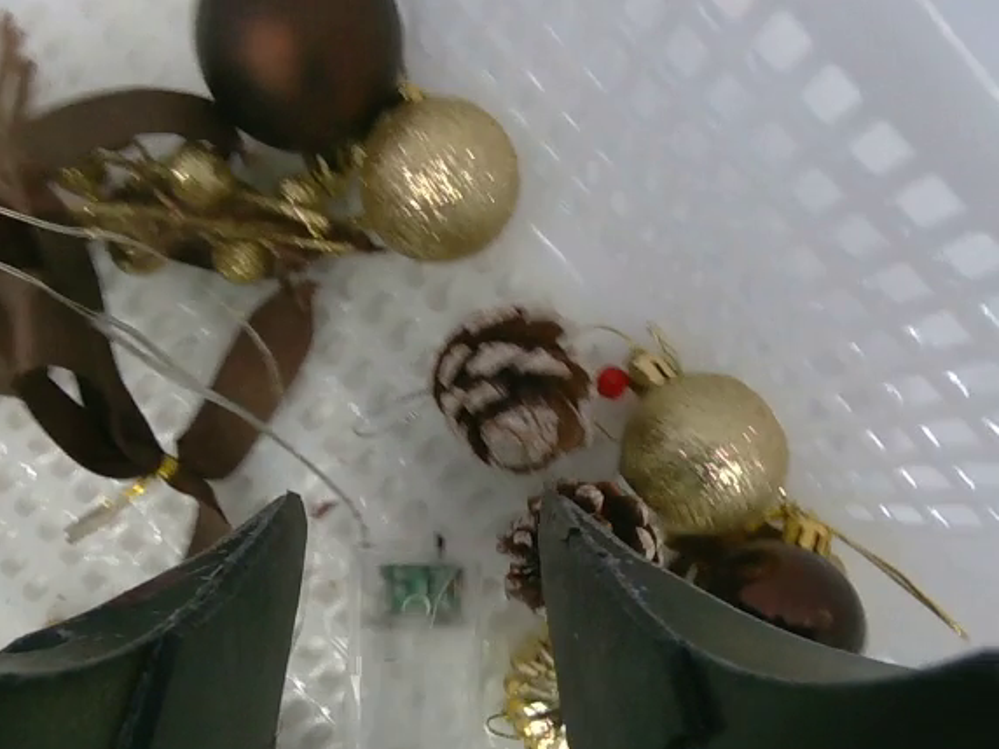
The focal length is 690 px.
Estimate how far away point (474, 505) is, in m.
0.189
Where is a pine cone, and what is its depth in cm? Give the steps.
Position in the image: (512, 390)
Edge pixels: (472, 319), (553, 460)
Size in the image = sqrt((553 - 472)^2 + (460 - 319)^2) = 163 px
Actual size: about 3.7 cm
Distance = focal length * actual size / size in the image = 690 * 3.7 / 163 = 15.7 cm
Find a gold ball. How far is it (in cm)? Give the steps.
Position in the image: (437, 177)
Edge pixels: (440, 98), (440, 259)
Size in the image = 259 - 98 = 161 px
Actual size: about 3.5 cm
Distance = focal length * actual size / size in the image = 690 * 3.5 / 161 = 15.0 cm
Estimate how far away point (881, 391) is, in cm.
13.3
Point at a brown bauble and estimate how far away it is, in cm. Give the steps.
Position in the image: (303, 67)
Edge pixels: (203, 73), (399, 73)
Size in the image = 399 - 203 = 196 px
Actual size: about 4.3 cm
Distance = focal length * actual size / size in the image = 690 * 4.3 / 196 = 15.1 cm
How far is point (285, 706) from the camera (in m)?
0.195
